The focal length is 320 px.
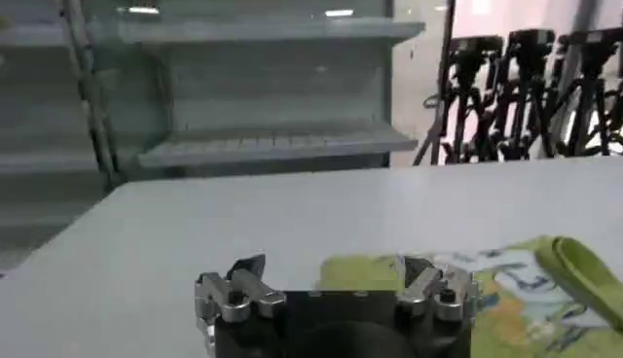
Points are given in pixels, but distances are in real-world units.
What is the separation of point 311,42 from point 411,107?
518mm

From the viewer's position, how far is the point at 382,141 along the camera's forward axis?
1.08 meters

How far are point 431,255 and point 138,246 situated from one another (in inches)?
13.28

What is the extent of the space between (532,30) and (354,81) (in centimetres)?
66.4

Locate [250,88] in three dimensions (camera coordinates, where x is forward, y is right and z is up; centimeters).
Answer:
(130.7, -25.2, 38.7)

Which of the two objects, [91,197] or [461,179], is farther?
[91,197]

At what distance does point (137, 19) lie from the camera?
44.89 inches

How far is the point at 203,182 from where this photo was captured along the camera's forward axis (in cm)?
58.5

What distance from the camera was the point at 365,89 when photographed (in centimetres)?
136.2

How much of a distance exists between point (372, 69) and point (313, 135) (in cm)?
42.2

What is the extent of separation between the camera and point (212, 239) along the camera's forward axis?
39.2 centimetres

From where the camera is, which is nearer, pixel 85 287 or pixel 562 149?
pixel 85 287

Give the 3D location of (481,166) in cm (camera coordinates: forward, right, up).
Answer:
(62.4, 32.9, 3.2)

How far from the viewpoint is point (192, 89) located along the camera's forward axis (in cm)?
128.3

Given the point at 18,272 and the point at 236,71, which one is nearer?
the point at 18,272

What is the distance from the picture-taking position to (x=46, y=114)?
1246 mm

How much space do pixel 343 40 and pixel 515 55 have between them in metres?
0.67

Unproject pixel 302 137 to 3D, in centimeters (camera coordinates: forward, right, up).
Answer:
(115.1, -3.7, 16.2)

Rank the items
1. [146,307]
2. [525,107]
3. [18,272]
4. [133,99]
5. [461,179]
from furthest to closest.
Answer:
[525,107], [133,99], [461,179], [18,272], [146,307]

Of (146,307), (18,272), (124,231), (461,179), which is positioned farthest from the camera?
(461,179)

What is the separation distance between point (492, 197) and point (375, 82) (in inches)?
38.65

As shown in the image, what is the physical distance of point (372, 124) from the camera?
132.1 cm

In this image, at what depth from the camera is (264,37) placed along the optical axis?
0.95 m
